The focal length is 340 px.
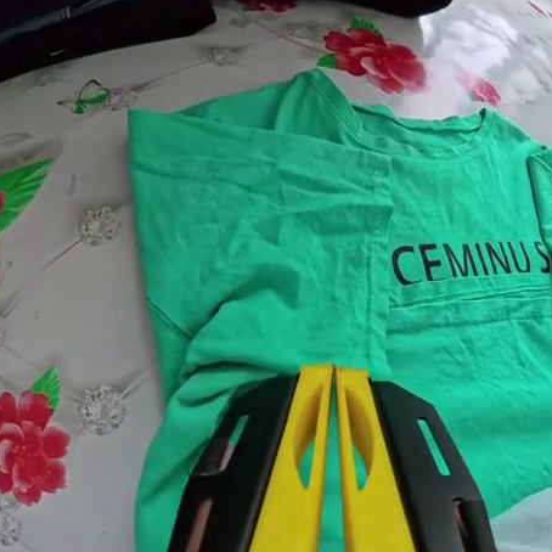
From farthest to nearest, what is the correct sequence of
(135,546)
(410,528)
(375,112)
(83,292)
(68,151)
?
1. (375,112)
2. (68,151)
3. (83,292)
4. (135,546)
5. (410,528)

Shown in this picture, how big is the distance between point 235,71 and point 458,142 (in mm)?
284

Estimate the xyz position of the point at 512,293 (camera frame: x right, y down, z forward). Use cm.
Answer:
(25.1, 0.6, 31.3)

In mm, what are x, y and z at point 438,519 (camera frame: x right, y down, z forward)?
(34, 50, 54)

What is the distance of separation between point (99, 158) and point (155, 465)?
27.7cm

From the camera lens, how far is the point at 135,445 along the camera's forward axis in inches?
8.77

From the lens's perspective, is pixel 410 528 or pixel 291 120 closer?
pixel 410 528

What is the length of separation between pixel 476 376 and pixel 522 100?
553 mm

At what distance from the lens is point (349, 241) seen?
1.001 feet

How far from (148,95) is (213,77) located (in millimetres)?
74

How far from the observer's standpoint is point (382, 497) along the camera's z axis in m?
0.062

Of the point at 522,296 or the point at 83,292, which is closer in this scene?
the point at 83,292

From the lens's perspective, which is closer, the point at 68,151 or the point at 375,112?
the point at 68,151

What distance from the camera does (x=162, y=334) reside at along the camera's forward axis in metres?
0.240

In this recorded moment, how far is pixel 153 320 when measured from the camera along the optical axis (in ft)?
0.796

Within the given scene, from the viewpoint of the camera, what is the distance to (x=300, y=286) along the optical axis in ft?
0.880

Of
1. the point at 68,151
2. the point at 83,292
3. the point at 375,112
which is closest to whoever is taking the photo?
the point at 83,292

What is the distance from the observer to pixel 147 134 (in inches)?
11.44

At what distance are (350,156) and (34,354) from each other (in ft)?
1.085

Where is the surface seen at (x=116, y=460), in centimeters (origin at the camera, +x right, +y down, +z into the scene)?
(-12.4, 12.6, 21.6)

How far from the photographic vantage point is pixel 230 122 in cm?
33.5

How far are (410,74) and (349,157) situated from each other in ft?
0.771

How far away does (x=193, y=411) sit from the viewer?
20.0 centimetres
